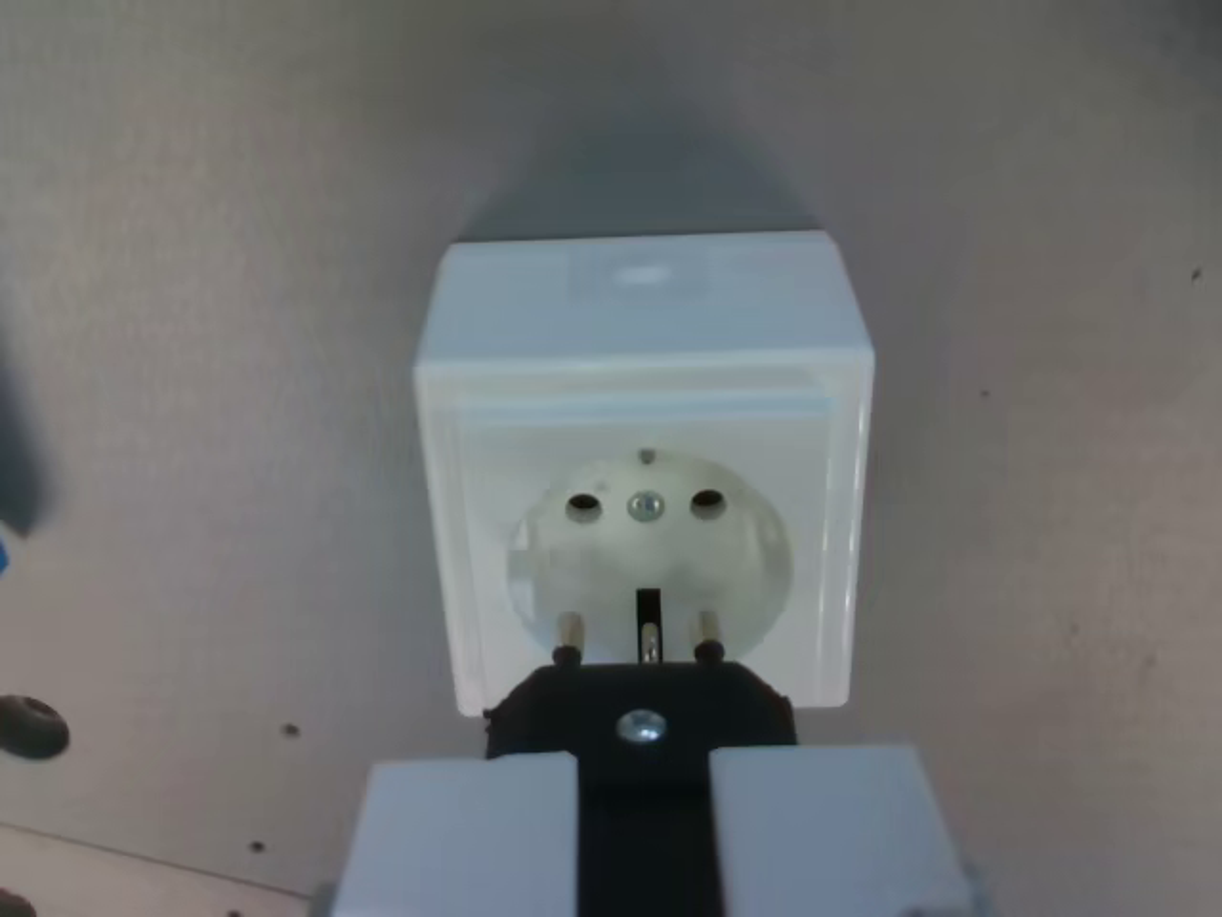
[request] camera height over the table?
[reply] The camera is 0.184 m above the table.
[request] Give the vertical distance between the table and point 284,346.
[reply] Point 284,346 is 0.000 m above the table.
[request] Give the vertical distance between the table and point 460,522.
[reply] Measured up from the table, point 460,522 is at 0.050 m.
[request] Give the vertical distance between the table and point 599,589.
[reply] Point 599,589 is 0.036 m above the table.
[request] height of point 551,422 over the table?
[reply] Measured up from the table, point 551,422 is at 0.050 m.
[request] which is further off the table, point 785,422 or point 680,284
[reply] The one that's higher is point 785,422.
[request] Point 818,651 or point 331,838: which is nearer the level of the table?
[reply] The one that's lower is point 331,838.
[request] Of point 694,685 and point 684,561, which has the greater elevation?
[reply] Of point 694,685 and point 684,561, point 694,685 is higher.
